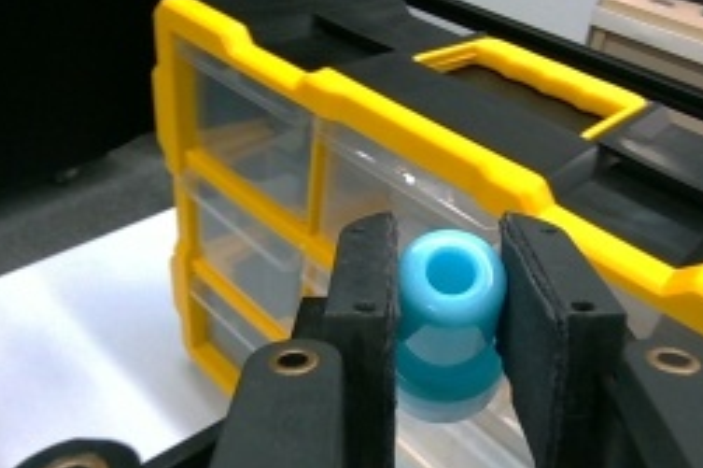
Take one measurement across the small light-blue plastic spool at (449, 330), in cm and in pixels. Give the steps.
Real size: about 3.6 cm
Opposite edges: (447, 422), (453, 231)
Apparent size = sqrt((453 - 447)^2 + (422 - 231)^2) = 191 px
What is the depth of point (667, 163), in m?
0.270
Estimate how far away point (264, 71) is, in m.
0.313
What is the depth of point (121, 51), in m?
1.570
